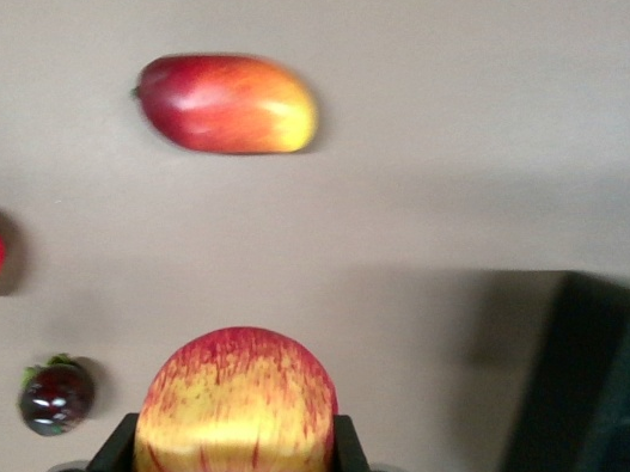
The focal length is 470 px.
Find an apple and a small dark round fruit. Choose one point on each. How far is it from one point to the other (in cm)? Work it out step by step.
Apple: pixel (233, 436), depth ≈ 12.5 cm
Small dark round fruit: pixel (59, 388), depth ≈ 37.2 cm
Difference across the image ≈ 16.5 cm
Depth difference = 37.2 - 12.5 = 24.7 cm
Straight-line distance = sqrt(difference across the image^2 + depth difference^2) = sqrt(16.5^2 + 24.7^2) = 29.7 cm
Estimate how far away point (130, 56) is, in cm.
34.1
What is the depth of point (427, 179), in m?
0.339
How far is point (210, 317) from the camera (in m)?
0.385
